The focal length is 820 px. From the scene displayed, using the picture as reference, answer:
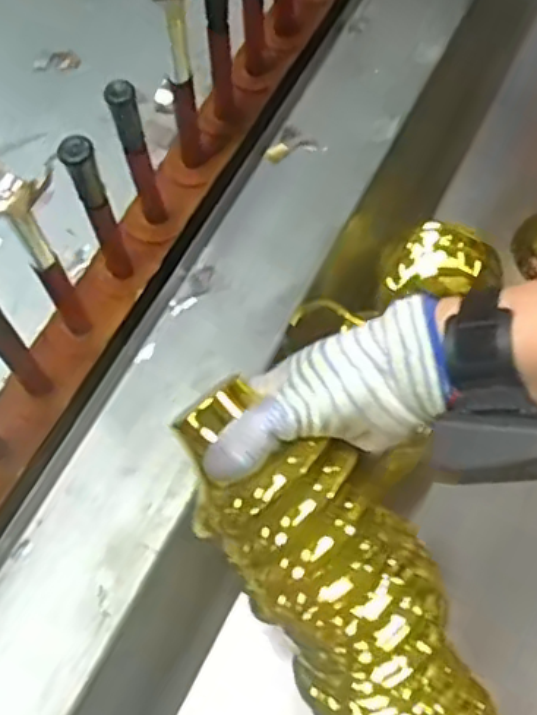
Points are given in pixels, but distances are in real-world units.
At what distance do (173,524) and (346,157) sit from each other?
0.32 m

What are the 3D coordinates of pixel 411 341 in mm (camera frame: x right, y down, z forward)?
(74, -9, 424)

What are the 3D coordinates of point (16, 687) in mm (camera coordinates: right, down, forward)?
(-148, 194, 494)

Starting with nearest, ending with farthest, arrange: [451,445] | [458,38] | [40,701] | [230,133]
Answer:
[451,445] → [40,701] → [230,133] → [458,38]

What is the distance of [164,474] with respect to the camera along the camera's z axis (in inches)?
21.49

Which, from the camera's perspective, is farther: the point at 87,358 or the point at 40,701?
the point at 87,358

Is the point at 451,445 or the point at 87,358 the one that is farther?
the point at 87,358

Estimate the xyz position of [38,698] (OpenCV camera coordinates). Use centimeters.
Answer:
(-13.5, 20.0, 49.4)

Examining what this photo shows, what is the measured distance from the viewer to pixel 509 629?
71.3cm

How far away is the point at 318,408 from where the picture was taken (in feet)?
1.42

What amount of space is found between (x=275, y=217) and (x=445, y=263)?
0.13 metres

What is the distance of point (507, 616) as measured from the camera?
2.342 feet

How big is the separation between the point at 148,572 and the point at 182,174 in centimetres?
29.1

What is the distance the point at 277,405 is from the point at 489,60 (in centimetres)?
63.4

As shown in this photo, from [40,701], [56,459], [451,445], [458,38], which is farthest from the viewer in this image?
[458,38]

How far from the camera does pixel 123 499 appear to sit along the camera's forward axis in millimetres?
542

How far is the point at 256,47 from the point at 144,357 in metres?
0.27

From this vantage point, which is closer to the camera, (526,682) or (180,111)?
(180,111)

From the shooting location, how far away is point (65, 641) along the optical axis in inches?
19.92

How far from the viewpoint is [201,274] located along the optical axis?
24.12 inches

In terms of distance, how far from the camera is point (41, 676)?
0.50m

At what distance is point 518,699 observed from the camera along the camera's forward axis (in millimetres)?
703

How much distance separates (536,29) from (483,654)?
61.9 centimetres
